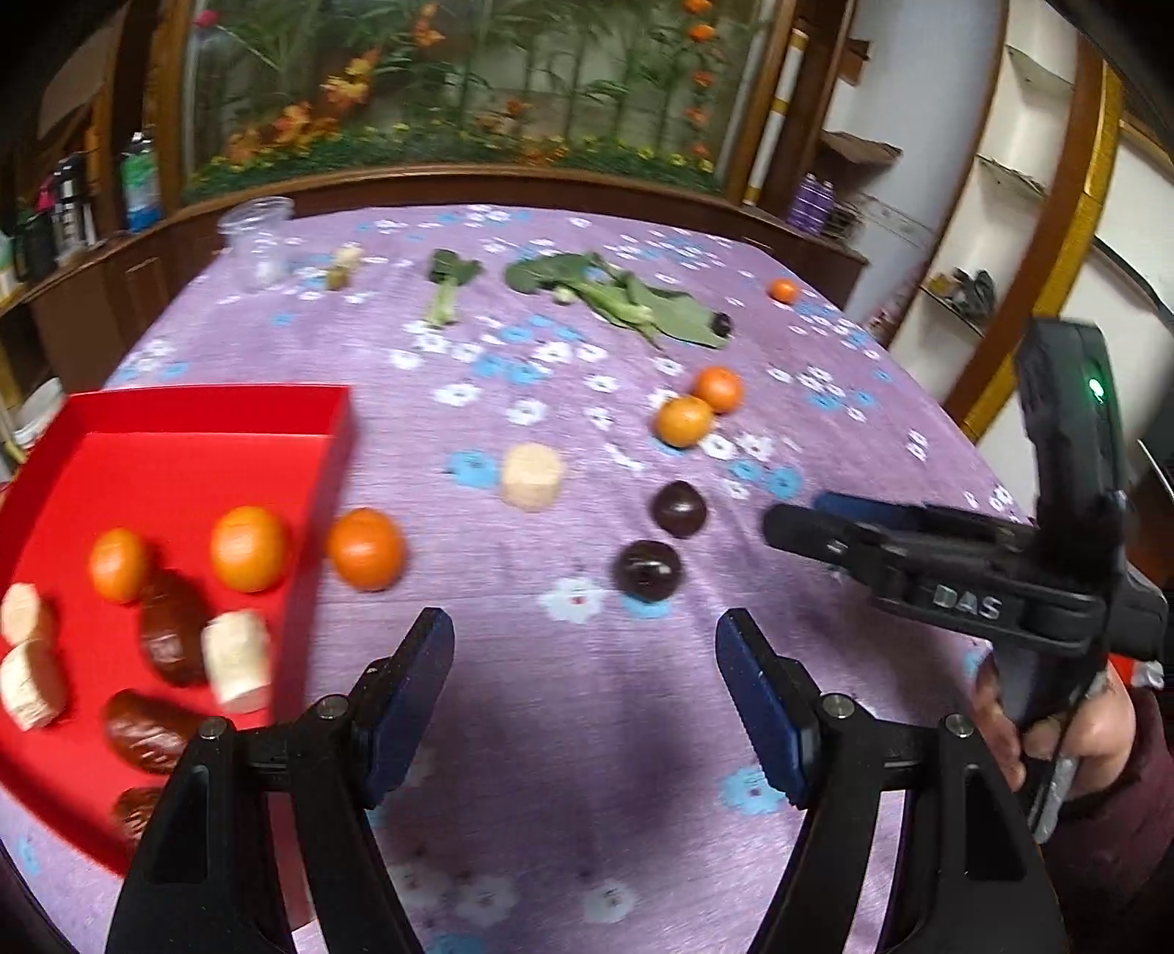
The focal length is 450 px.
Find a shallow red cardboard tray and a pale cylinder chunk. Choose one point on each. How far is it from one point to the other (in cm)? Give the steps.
Shallow red cardboard tray: at (221, 456), depth ~ 18.7 cm
Pale cylinder chunk: at (533, 474), depth ~ 20.7 cm
Offset across the image ~ 17.6 cm
Depth offset = 20.7 - 18.7 = 2.0 cm
Straight-line distance = sqrt(offset across the image**2 + depth offset**2) = sqrt(17.6**2 + 2.0**2) = 17.7 cm
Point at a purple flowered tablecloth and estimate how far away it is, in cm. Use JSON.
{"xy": [588, 734], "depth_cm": 14.6}
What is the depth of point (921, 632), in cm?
19.9
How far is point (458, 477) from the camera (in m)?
0.218
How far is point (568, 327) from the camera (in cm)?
33.6
